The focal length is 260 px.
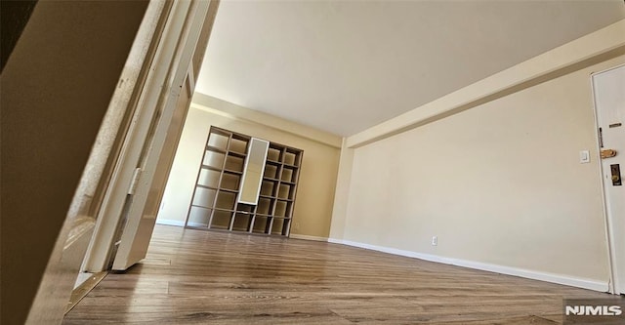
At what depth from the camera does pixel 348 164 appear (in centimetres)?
612

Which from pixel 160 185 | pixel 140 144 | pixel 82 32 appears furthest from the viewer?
pixel 160 185

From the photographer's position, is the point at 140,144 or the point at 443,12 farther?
the point at 443,12

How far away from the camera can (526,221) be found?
2.75 metres

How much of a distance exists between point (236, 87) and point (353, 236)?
12.0 ft

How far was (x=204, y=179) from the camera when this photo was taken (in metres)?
4.99

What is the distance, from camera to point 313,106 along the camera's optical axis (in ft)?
16.4

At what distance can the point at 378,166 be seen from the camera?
529 cm

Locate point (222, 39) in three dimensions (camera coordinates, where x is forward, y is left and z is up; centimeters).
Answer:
(336, 116, 158)

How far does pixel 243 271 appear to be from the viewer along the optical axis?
4.30 ft

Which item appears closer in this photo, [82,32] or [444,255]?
[82,32]

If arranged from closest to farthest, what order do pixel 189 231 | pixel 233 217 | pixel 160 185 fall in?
pixel 160 185 → pixel 189 231 → pixel 233 217

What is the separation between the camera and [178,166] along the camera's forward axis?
4.82m

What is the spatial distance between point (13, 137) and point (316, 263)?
6.41 ft

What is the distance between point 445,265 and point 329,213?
3203 mm

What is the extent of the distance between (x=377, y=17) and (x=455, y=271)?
104 inches

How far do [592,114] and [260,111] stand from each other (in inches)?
191

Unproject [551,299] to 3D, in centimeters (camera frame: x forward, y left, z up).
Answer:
(151, -138, -79)

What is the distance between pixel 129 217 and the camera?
40.6 inches

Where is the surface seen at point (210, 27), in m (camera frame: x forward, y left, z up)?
(1.66, 0.65, 0.85)

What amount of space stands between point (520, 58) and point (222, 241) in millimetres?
3949

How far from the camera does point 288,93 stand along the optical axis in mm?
4570

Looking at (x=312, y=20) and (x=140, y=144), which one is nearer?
(x=140, y=144)
